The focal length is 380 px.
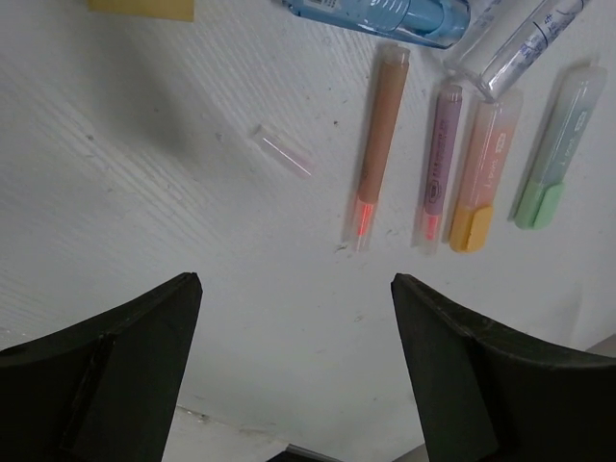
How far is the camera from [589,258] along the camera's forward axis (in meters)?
0.384

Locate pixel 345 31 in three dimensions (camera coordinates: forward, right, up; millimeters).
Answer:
(155, 14, 85)

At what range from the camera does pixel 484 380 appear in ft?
0.228

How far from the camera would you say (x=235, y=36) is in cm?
14.2

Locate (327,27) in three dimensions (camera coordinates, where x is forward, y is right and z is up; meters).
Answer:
(0.151, 0.007, 0.085)

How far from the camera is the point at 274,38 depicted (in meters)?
0.147

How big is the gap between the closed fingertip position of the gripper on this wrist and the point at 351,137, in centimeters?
8.2

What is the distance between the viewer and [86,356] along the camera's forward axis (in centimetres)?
7.3

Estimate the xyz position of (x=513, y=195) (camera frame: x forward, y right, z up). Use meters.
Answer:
(0.269, 0.146, 0.029)

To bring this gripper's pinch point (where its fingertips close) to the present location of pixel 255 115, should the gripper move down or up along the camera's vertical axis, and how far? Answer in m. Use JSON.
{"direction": "up", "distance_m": 0.070}

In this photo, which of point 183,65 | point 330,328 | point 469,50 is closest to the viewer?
point 183,65

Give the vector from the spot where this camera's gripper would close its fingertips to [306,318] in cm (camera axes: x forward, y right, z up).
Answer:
(13.2, 0.3, -4.5)

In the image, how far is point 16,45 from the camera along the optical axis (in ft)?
0.402

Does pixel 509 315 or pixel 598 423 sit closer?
pixel 598 423

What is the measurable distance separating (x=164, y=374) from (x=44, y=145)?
103mm

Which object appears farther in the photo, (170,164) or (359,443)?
(359,443)

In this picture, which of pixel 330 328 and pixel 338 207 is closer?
pixel 338 207

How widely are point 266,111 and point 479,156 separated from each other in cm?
12.9

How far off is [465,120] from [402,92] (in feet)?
0.159

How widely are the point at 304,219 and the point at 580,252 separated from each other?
312 mm

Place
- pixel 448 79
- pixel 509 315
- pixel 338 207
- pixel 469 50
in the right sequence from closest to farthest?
pixel 469 50
pixel 448 79
pixel 338 207
pixel 509 315

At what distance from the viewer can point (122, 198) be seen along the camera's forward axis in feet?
0.558

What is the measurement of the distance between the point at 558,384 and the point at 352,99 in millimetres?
153

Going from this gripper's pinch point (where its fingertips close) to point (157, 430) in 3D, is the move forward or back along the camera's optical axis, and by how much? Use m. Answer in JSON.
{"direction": "back", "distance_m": 0.043}

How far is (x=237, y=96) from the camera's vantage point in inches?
6.19

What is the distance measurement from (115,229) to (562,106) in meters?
0.256

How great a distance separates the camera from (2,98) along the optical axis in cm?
13.0
